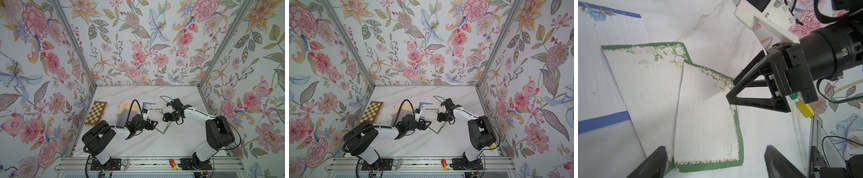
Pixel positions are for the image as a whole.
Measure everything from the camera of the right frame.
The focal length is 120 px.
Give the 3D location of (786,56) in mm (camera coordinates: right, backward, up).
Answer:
(69, -123, 32)

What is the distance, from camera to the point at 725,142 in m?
0.20

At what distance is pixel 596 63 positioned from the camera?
13.2cm

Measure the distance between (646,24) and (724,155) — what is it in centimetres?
24.7

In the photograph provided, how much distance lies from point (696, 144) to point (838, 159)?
25.04 inches

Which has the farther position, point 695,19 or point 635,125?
point 695,19

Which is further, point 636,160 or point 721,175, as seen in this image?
point 721,175

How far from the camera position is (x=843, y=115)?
0.49 meters

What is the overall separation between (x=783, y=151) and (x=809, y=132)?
227 millimetres

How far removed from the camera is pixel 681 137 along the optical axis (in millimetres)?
157

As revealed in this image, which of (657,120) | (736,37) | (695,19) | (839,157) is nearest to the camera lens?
(657,120)

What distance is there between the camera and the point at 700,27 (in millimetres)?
294

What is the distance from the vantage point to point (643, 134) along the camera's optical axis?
0.434ft

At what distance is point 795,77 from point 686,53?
0.617ft

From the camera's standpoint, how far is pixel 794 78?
0.12 meters

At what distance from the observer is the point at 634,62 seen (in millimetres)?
159

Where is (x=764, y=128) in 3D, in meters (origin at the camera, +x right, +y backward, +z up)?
(0.103, -0.279, -0.088)
